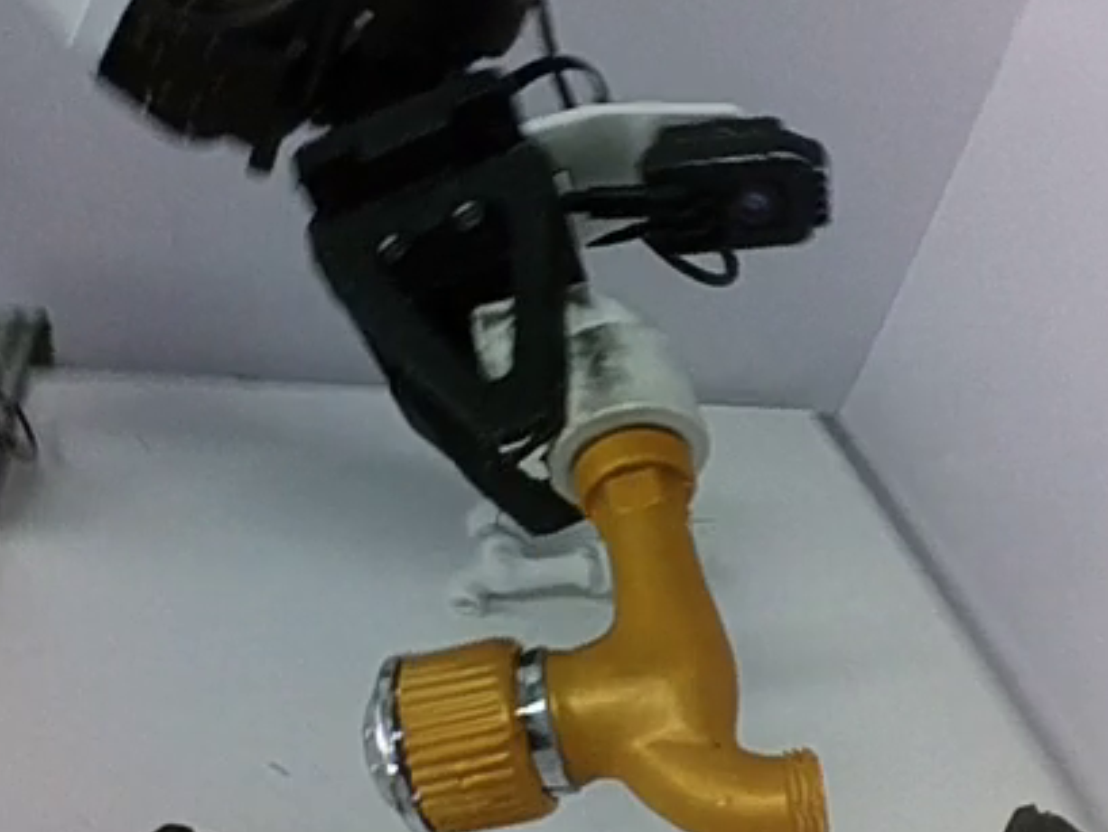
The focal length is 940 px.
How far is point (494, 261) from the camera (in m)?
0.24
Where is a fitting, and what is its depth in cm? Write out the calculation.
Position in the image: (480, 730)
Edges: (377, 782), (727, 637)
Apparent size = sqrt((727 - 377)^2 + (782 - 637)^2) = 379 px
Real size ≈ 7.4 cm
Depth = focal length * real size / apparent size = 940 * 7.4 / 379 = 18.4 cm
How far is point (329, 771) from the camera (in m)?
0.47
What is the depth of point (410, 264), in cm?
23.4
